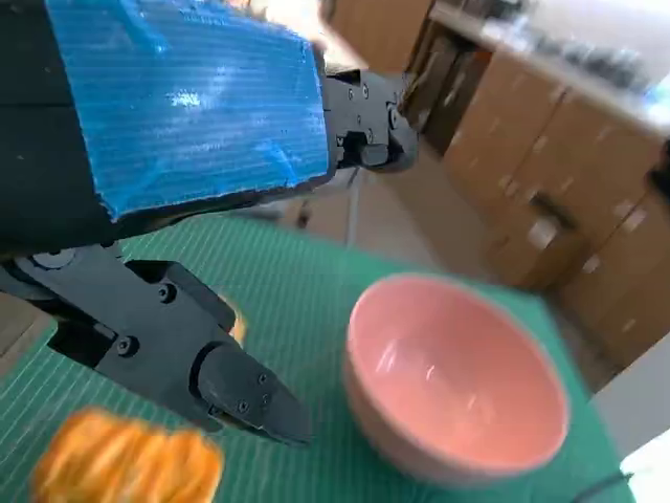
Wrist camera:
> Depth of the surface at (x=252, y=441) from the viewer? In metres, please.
0.33 meters.
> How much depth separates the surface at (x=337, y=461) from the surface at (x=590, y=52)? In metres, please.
1.40 meters.
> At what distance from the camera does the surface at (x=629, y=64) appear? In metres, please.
1.63 meters.
